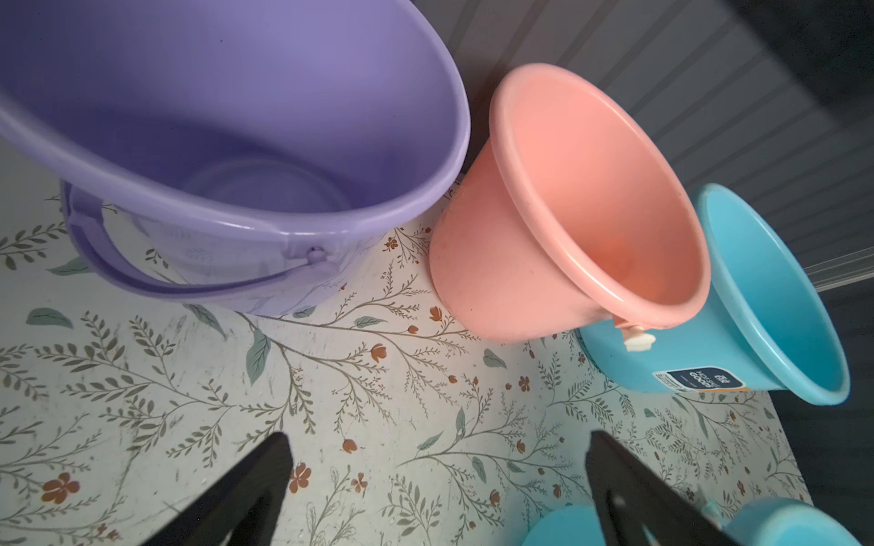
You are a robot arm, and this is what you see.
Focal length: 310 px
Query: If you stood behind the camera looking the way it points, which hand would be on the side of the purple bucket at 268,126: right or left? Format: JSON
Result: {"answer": "left"}
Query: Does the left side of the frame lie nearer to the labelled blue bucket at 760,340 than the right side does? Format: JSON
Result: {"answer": "no"}
